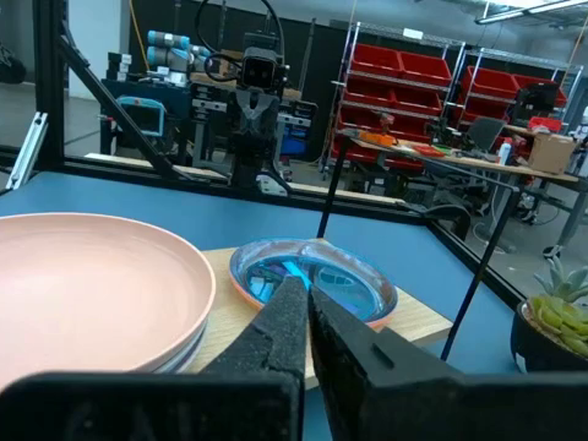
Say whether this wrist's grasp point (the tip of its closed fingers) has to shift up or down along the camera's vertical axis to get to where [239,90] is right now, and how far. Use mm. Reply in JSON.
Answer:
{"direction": "up", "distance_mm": 206}

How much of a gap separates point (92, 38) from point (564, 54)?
15.900ft

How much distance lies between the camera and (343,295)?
36.7cm

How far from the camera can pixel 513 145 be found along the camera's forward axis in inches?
138.65

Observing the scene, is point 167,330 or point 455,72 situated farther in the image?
point 455,72

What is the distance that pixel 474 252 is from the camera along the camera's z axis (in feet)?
2.143

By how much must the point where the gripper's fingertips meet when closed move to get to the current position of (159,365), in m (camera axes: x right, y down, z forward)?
(-0.065, 0.050, 0.073)

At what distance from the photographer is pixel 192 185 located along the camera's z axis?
71.0 centimetres

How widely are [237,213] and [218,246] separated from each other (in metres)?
0.140

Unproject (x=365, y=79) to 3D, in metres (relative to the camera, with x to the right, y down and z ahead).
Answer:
(0.687, -1.377, 3.938)

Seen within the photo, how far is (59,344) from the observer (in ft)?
0.718

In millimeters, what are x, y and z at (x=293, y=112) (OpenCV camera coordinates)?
(-2, -164, 603)

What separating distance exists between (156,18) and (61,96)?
3083mm

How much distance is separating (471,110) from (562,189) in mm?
1096

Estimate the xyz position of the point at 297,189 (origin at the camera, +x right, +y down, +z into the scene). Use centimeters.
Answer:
(0.4, -6.3, 80.7)

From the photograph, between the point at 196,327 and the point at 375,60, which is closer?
the point at 196,327

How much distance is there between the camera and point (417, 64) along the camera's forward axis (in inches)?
157.69

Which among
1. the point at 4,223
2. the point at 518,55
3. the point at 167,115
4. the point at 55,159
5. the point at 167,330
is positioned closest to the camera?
the point at 167,330

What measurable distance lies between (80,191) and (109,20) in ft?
12.134

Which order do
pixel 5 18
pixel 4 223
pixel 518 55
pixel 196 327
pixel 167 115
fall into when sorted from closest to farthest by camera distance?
pixel 196 327
pixel 4 223
pixel 167 115
pixel 5 18
pixel 518 55

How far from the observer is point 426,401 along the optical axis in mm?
43

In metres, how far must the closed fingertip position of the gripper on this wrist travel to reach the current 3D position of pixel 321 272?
0.297

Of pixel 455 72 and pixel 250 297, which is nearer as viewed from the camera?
pixel 250 297

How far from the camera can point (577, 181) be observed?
10.862 ft

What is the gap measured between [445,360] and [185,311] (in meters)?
0.274

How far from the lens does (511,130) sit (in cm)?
370.6

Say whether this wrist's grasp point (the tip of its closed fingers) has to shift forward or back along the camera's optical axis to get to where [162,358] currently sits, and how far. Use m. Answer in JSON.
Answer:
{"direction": "forward", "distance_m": 0.070}
